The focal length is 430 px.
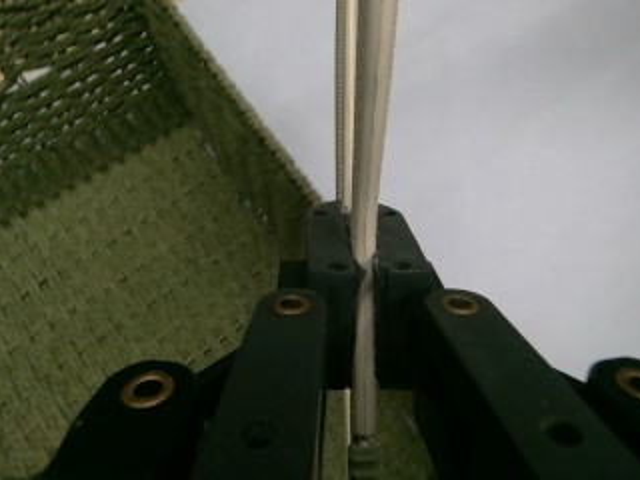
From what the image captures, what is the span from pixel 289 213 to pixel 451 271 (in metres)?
0.141

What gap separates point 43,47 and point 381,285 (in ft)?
0.859

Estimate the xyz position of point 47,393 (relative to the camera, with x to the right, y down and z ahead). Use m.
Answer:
(-0.166, 0.093, 0.263)

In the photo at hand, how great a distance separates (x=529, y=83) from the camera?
371 millimetres

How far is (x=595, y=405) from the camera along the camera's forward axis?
0.061 metres

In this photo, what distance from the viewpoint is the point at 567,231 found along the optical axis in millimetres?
332

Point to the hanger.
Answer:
(369, 121)

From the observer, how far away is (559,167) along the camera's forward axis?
1.143 feet

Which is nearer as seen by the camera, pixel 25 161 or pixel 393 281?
pixel 393 281

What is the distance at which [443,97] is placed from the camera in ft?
1.178

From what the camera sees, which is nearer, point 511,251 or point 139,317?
point 139,317

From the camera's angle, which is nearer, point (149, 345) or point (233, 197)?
point (149, 345)

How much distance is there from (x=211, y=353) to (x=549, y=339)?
0.234 meters

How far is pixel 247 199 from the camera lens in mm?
308

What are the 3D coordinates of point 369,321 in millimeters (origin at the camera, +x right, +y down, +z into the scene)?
(10, 17, 91)

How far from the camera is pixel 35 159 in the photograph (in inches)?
11.96

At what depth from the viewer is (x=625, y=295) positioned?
32.0 cm
